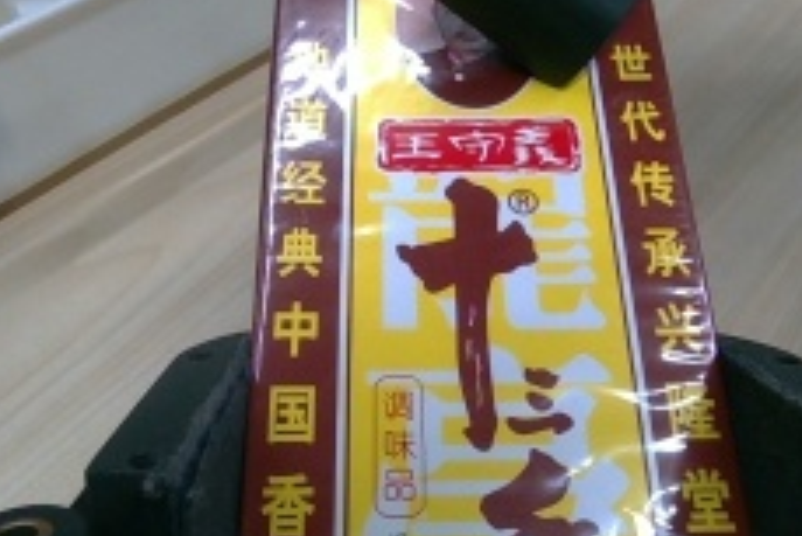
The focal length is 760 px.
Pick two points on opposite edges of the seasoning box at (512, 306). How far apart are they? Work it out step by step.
True span ≈ 5.2 cm
Edges: (257, 306), (709, 306)
Span in pixels = 709 - 257 = 452 px
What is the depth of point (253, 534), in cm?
7.5
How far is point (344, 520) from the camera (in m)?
0.076
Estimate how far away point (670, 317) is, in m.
0.087
